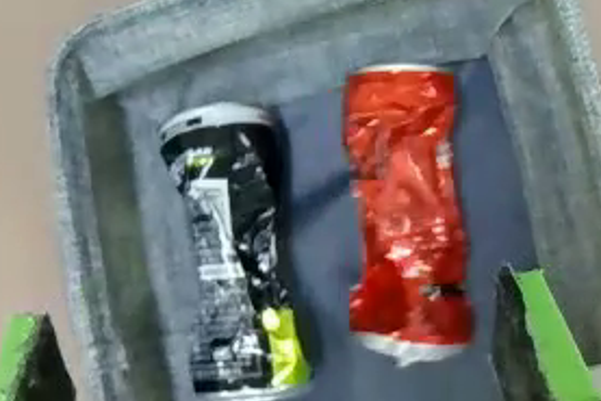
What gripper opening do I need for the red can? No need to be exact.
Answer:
43 mm
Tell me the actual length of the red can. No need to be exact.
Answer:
119 mm
